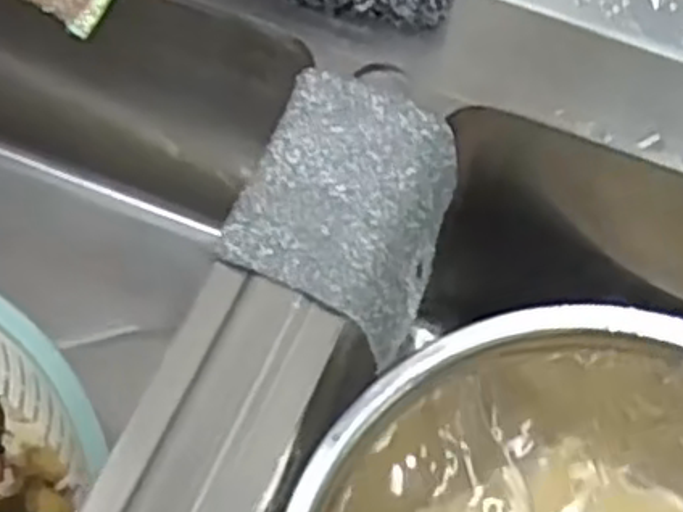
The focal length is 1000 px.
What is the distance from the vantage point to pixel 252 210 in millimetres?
351

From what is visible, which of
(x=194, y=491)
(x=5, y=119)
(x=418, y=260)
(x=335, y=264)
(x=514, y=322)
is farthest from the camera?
(x=5, y=119)

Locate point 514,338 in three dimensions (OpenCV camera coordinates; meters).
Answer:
(0.078, 0.037, 0.447)

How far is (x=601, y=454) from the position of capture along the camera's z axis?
0.444 m

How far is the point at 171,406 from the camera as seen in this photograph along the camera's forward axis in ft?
1.062

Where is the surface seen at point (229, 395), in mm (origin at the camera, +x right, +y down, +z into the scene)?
(-36, 45, 324)

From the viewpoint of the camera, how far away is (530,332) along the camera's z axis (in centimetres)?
44.7

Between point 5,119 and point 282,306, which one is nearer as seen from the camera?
point 282,306

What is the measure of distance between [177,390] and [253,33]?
6.07 inches

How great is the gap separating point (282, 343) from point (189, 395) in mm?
35

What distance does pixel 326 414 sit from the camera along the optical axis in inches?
16.54

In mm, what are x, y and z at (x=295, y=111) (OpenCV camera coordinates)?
(-17, -53, 372)

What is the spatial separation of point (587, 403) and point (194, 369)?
0.204 m

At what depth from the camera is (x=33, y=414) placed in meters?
0.482

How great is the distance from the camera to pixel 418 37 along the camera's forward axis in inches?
15.66

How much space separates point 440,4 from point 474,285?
0.472 ft

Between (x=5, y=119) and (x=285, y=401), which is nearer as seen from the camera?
(x=285, y=401)

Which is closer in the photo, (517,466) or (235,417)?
(235,417)

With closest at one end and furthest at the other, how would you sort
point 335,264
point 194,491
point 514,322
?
1. point 194,491
2. point 335,264
3. point 514,322

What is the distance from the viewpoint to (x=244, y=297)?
340 millimetres

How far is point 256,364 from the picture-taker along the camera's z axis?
12.96 inches

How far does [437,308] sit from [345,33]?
0.611 feet

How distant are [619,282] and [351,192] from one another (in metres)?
0.165
